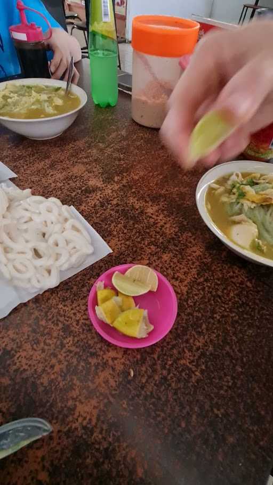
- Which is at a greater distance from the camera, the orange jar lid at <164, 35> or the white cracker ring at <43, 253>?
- the orange jar lid
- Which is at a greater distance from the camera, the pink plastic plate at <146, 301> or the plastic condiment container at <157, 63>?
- the plastic condiment container
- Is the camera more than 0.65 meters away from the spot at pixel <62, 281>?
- no
